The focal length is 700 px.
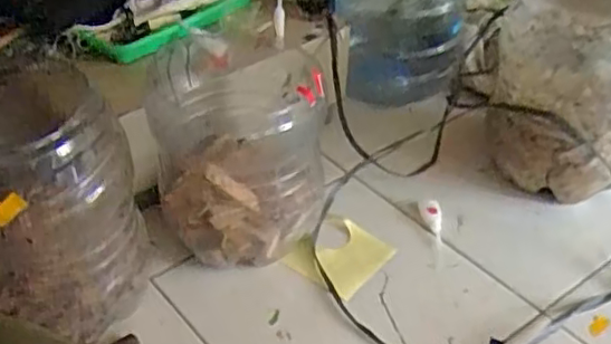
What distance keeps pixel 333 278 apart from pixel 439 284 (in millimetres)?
150

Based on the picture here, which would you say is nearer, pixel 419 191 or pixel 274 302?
pixel 274 302

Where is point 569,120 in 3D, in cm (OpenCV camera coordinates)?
(37.8, -7.2, 104.0)

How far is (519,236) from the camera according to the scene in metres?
1.058

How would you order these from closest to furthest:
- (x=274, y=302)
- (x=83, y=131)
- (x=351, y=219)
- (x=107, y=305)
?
(x=83, y=131) < (x=107, y=305) < (x=274, y=302) < (x=351, y=219)

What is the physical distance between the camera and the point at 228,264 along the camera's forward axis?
38.56 inches

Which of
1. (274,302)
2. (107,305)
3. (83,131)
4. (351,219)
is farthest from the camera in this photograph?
(351,219)

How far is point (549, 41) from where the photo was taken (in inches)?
39.31

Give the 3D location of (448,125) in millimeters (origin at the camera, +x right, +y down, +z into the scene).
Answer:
(236, -74, 1188)

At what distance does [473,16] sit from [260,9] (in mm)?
419

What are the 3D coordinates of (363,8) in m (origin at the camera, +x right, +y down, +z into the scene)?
(0.098, -0.279, 1.241)

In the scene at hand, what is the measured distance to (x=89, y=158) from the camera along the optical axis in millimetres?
747

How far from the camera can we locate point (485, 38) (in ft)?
4.473

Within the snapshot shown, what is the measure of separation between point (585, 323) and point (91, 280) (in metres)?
0.635

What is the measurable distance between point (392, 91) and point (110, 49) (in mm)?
562

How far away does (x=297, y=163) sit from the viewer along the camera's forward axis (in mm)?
905

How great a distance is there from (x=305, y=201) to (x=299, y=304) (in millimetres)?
145

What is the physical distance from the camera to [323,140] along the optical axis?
118.8 cm

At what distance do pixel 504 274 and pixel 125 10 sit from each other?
0.681 m

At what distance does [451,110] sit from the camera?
3.817 ft

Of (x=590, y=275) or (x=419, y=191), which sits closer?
(x=590, y=275)

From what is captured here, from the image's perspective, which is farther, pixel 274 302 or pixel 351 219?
pixel 351 219

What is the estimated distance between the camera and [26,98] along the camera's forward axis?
0.830m
